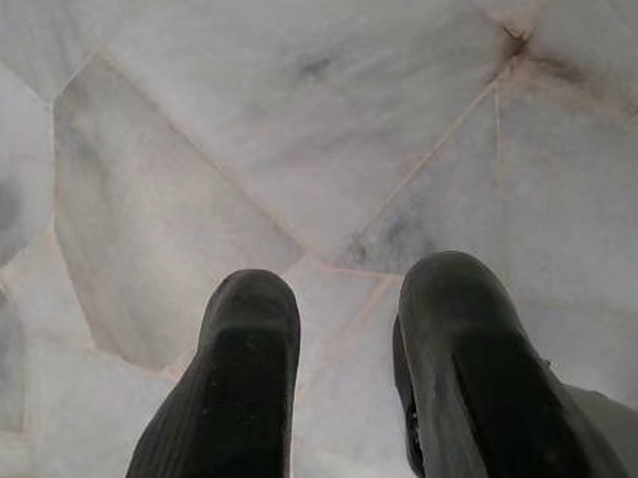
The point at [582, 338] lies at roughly 63.0 centimetres from the camera.
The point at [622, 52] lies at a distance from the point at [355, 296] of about 38.2 centimetres.
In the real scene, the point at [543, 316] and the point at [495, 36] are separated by 30.5 centimetres, point to point.
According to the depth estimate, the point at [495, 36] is 63.8 centimetres from the camera.
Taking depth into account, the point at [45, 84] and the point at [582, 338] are 67.5 centimetres apart.
